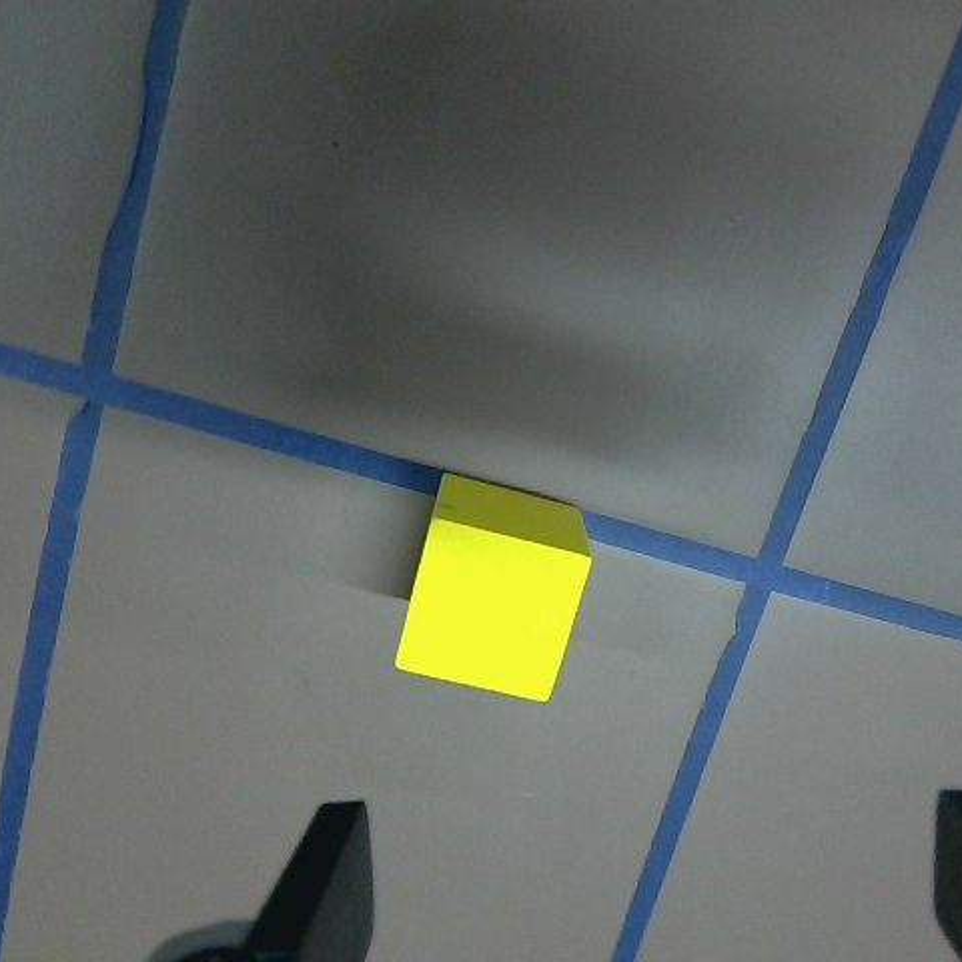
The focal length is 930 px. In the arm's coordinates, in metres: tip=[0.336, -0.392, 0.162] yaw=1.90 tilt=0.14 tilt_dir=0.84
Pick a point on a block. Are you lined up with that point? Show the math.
Block: pixel (494, 586)
Going straight down, the gripper lands at: (590, 582)
Error right in the picture ≈ -0.029 m
Error up in the picture ≈ 0.001 m
Picture right, in the arm's axes = (cos(yaw), sin(yaw)) = (cos(1.90), sin(1.90)) = (-0.323, 0.946)
Picture up, in the arm's axes = (-sin(yaw), cos(yaw)) = (-0.946, -0.323)
Move = error right × picture right + error up × picture up = -0.029 × (-0.323, 0.946) + 0.001 × (-0.946, -0.323) = (0.008, -0.028) m
New position = tip + move = (0.336, -0.392) + (0.008, -0.028) = (0.344, -0.420) m
Length of the move = √(0.008² + (-0.028)²) = 0.029 m
Lined up (within 0.02 m)? 0.029 ≥ 0.02, so no
